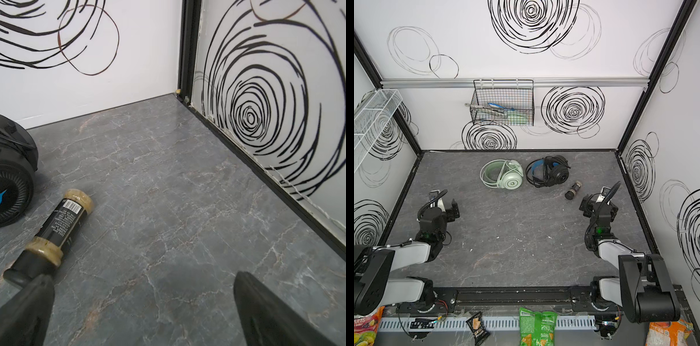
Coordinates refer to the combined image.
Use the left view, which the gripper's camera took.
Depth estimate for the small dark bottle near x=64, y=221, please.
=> 19.6 cm
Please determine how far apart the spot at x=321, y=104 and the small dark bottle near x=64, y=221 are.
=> 33.1 cm
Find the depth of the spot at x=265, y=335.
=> 8.1 cm
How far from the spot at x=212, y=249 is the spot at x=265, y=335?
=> 14.4 cm
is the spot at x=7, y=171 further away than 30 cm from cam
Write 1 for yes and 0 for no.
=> 0
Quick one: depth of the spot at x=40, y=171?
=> 29.0 cm
